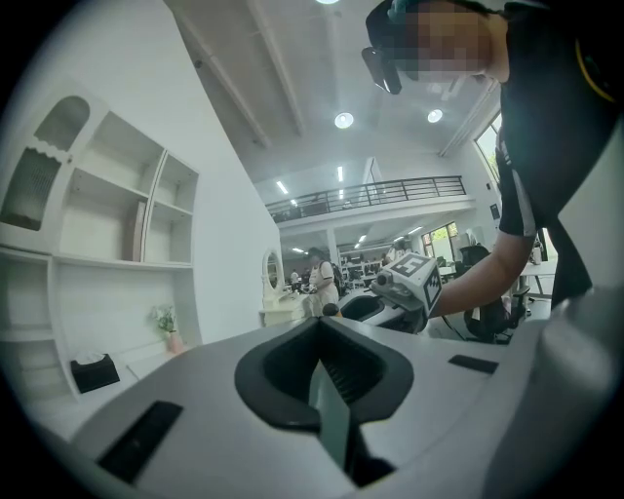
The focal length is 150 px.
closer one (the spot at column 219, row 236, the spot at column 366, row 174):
spot at column 219, row 236
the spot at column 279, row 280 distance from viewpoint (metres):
2.73
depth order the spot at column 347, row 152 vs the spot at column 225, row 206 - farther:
spot at column 347, row 152
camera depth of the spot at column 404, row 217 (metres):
4.62
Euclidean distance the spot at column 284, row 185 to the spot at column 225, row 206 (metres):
4.71
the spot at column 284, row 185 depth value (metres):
5.72
